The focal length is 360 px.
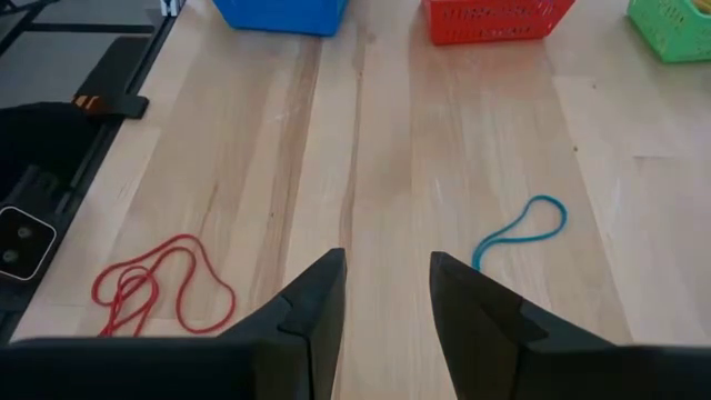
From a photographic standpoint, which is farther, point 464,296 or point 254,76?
point 254,76

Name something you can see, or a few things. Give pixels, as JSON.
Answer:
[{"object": "single blue band", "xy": [522, 231]}]

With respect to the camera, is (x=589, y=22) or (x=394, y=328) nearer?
(x=394, y=328)

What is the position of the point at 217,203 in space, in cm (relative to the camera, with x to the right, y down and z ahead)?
(-11.5, 0.2, 29.7)

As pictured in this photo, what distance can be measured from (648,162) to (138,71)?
49.9 cm

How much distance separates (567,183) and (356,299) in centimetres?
19.5

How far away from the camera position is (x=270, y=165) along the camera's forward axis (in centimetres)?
31.4

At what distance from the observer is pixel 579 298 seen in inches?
9.68

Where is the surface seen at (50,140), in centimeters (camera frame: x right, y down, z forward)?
(-30.4, -6.0, 35.3)

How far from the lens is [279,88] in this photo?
0.362 metres

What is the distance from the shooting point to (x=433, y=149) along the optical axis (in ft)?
1.033

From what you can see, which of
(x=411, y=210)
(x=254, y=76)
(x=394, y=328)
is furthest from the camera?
(x=254, y=76)

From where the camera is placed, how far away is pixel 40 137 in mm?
358

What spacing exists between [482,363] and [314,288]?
0.037m

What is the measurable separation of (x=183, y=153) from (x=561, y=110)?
0.349m

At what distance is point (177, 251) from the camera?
276 millimetres

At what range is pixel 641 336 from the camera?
0.762 ft

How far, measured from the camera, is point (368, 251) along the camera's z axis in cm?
27.0
